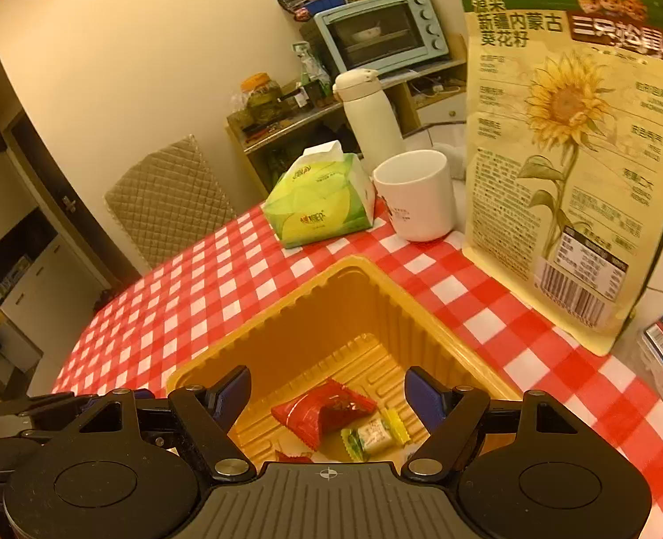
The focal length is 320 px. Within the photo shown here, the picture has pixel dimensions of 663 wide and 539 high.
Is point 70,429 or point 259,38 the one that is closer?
point 70,429

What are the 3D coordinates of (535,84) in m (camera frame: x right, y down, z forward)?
(0.150, -0.140, 0.182)

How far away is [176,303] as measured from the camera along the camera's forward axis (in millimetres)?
506

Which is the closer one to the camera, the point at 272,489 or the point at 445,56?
the point at 272,489

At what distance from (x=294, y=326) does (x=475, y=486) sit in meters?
0.247

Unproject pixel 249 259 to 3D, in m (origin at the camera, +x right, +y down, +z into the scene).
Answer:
(-0.128, -0.017, 0.507)

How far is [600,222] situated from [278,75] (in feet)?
4.366

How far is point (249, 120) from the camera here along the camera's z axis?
3.800ft

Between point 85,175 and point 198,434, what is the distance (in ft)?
5.098

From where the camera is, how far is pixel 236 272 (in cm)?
49.4

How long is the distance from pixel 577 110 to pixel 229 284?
18.55 inches

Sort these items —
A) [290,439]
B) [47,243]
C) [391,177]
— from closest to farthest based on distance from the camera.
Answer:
[290,439] < [391,177] < [47,243]

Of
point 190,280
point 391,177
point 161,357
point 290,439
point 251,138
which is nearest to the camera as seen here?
point 290,439

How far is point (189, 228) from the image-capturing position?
46.89 inches

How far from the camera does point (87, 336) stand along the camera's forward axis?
59.9 cm

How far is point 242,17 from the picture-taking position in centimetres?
102.1

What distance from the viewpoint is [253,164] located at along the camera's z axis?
0.999 meters

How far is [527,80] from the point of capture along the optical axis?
0.186 metres

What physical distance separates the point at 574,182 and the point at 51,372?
2.731 m

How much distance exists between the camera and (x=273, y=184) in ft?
3.668

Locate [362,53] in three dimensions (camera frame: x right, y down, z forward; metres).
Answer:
(0.109, -0.767, 0.986)

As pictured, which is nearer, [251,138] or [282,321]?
[282,321]

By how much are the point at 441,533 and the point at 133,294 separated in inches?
29.14
